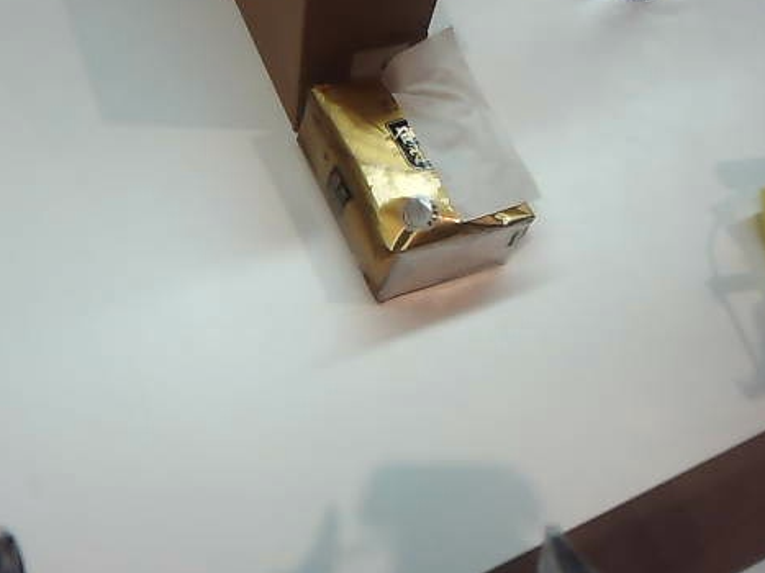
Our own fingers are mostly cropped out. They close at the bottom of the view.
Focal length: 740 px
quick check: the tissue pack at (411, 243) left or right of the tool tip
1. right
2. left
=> 1
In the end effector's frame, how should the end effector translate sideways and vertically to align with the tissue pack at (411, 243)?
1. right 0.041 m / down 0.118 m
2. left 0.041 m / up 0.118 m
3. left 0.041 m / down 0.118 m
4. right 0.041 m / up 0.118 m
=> 1
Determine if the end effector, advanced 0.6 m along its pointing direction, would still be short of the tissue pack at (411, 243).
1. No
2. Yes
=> 1
